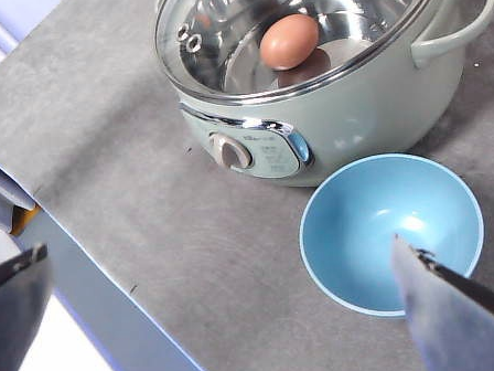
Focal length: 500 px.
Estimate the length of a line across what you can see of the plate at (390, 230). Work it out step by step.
Real size ≈ 12.1 cm
Opposite edges: (311, 277), (467, 186)
Size in pixels = √((467 - 311)² + (277 - 186)²) = 181 px
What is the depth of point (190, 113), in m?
0.403
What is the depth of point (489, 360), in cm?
9.5
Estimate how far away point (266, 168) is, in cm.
39.4
